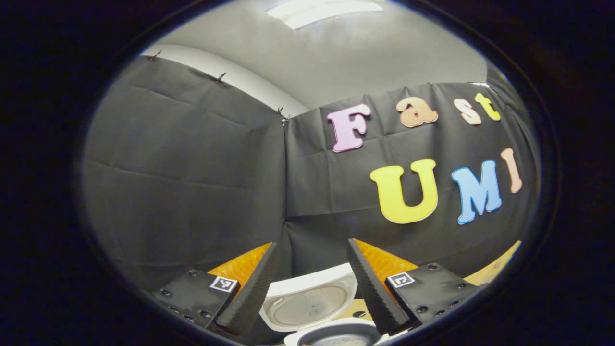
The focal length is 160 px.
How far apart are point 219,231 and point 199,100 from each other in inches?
28.70

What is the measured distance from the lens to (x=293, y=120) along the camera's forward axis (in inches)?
41.58

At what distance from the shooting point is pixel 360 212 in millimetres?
623

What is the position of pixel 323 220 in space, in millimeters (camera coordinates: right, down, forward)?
(76, 255, 703)

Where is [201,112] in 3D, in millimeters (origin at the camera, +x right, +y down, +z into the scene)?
(-523, -343, 565)

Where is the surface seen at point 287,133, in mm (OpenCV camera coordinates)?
(-147, -329, 1050)

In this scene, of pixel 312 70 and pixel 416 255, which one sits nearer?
pixel 416 255

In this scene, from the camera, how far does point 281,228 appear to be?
793 millimetres

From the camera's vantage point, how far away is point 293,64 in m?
1.77

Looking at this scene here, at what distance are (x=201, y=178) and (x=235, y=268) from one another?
58.2 cm

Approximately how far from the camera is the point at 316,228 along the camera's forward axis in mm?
709

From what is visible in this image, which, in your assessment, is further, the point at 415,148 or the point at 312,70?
the point at 312,70

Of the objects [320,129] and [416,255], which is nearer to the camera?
[416,255]

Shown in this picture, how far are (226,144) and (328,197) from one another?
58.2 cm

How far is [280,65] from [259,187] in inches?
88.62

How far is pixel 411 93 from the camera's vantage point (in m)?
0.60

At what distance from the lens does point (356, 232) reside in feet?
1.98

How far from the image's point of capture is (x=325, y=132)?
0.86 metres

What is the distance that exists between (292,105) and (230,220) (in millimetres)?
2483

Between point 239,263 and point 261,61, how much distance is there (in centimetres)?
266.5

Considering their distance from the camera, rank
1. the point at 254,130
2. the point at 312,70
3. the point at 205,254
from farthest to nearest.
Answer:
the point at 312,70 > the point at 254,130 > the point at 205,254

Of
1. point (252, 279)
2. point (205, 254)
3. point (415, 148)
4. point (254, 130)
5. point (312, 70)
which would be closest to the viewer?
point (252, 279)

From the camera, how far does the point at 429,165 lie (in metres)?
0.50
